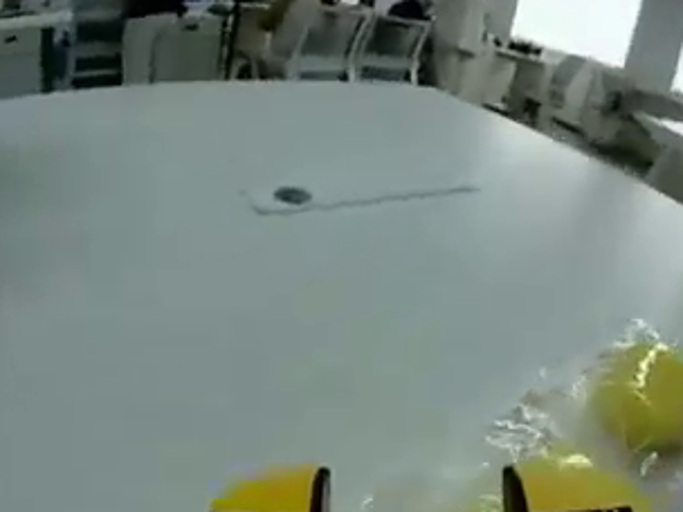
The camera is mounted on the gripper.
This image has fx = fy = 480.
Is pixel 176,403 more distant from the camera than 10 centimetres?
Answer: yes
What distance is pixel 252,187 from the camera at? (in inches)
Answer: The camera is 19.8 inches from pixel 252,187.
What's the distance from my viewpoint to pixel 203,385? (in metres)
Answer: Estimated at 0.265 metres.
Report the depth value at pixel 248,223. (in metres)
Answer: Approximately 0.437 metres.
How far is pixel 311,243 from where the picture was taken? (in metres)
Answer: Somewhere near 0.419 metres.
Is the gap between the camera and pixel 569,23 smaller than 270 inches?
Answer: yes
